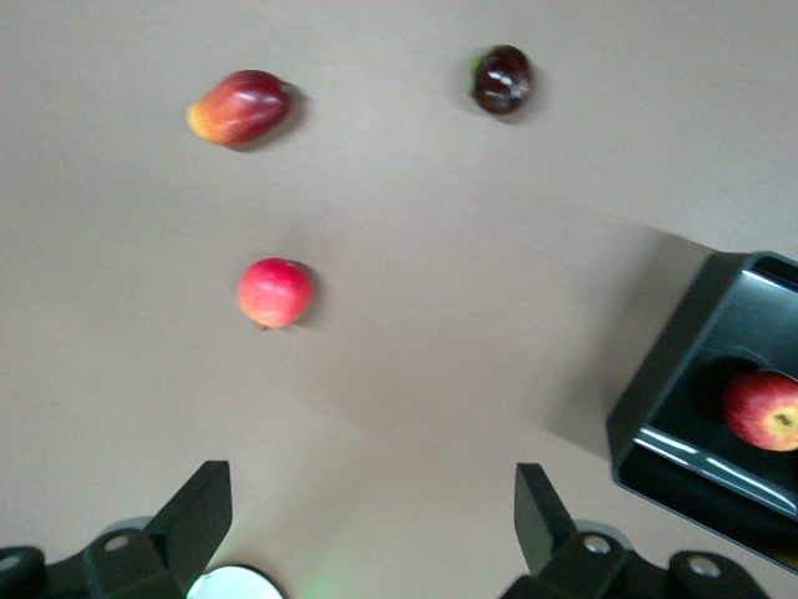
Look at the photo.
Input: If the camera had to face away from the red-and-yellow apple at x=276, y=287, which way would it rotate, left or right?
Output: right
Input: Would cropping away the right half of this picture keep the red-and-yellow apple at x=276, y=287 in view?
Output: yes
